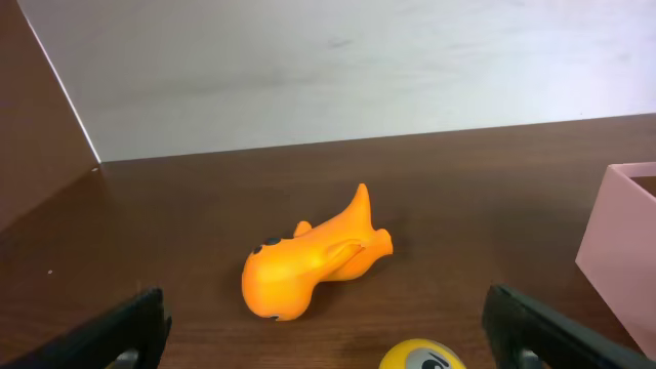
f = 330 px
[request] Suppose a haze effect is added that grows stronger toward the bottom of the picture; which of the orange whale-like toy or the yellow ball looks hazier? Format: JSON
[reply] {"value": "the yellow ball"}
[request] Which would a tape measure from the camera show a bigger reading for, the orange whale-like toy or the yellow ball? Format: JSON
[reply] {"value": "the orange whale-like toy"}
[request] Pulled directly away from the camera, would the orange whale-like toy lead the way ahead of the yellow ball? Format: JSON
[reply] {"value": "yes"}
